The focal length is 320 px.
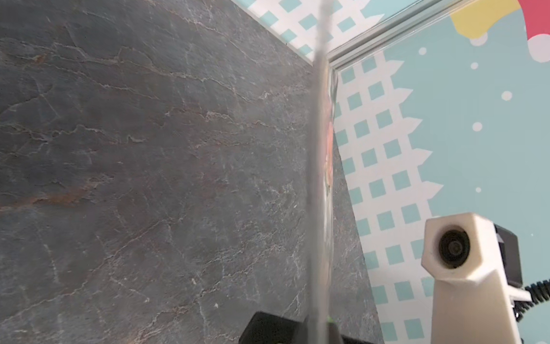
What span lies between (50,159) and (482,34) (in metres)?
0.641

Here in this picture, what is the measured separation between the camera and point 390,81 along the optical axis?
2.076 feet

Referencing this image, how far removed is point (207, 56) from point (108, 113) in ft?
0.509

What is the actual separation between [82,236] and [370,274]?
52.1cm

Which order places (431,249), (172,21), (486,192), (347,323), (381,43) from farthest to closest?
(381,43)
(486,192)
(347,323)
(172,21)
(431,249)

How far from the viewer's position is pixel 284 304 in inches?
14.07

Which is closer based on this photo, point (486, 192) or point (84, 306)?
point (84, 306)

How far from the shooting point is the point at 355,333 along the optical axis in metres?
0.460

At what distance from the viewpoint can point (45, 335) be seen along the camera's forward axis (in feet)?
0.633

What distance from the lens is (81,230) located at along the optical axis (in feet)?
0.730

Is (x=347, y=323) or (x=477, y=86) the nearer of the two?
(x=347, y=323)

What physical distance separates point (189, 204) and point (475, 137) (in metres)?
0.489

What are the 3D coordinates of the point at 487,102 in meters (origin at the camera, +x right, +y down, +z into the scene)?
(0.371, -0.113, 0.518)

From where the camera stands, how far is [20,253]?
7.69 inches

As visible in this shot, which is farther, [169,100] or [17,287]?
[169,100]

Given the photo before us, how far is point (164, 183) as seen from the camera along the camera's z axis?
28.3cm

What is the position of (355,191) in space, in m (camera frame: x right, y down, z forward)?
(0.169, 0.038, 0.653)

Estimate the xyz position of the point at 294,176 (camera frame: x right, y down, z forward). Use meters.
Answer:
(0.031, 0.005, 0.460)

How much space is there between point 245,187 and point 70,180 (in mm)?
171

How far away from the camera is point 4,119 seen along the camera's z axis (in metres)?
0.208

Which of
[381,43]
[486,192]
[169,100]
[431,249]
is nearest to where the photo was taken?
[431,249]

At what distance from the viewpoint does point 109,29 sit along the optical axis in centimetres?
28.7

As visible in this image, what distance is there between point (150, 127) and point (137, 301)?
0.131 meters
